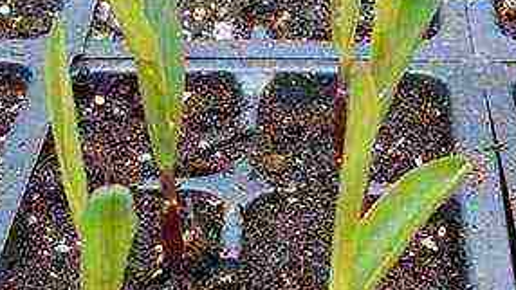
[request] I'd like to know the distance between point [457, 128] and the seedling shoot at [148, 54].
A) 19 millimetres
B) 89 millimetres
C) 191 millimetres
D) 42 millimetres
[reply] B
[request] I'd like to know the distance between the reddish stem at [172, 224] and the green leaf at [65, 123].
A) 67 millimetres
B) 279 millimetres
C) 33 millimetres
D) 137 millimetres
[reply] A
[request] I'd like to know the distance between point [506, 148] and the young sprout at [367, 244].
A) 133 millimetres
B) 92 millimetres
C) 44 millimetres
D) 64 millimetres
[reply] B
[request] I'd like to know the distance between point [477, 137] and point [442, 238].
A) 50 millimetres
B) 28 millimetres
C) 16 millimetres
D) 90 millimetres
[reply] B
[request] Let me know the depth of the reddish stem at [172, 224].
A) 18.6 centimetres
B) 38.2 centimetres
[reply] B
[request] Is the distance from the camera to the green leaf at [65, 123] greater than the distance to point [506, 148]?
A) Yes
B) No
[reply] B
